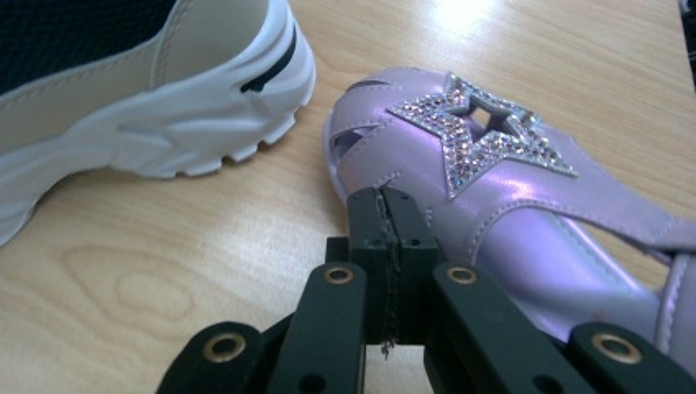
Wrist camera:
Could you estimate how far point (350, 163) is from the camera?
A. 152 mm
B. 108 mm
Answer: B
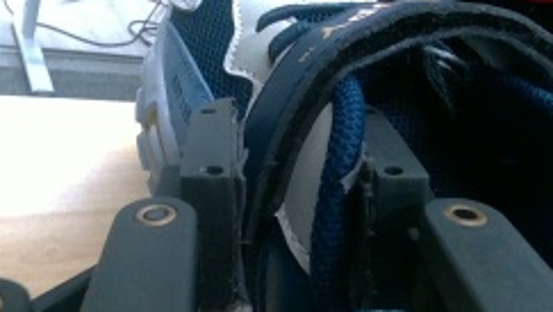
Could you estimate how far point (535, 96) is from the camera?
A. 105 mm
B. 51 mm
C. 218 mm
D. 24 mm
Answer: A
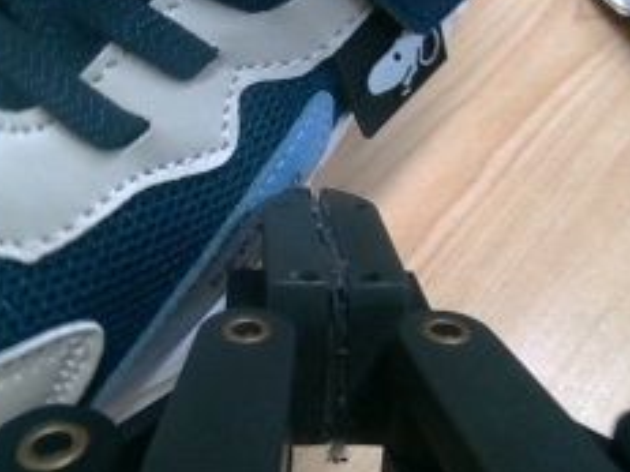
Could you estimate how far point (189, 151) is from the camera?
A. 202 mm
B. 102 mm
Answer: B
